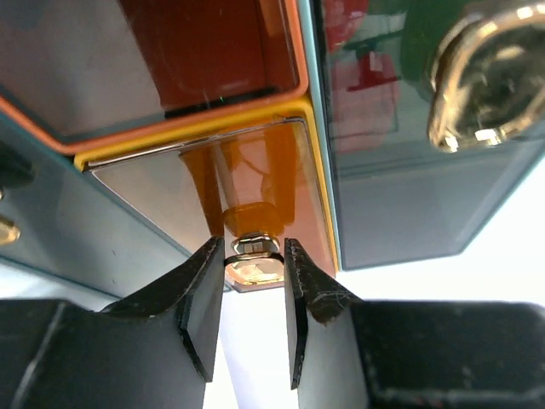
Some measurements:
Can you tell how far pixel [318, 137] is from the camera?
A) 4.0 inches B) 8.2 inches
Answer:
A
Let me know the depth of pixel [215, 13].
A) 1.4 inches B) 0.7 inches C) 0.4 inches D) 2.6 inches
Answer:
D
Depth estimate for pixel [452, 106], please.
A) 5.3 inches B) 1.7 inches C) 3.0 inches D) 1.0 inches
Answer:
C
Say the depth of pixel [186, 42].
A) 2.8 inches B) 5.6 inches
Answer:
A
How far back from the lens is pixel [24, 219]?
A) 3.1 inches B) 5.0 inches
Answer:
B
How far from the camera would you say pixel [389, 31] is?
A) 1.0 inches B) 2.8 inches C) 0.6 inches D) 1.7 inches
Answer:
B
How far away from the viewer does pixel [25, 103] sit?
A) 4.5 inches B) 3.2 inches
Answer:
B
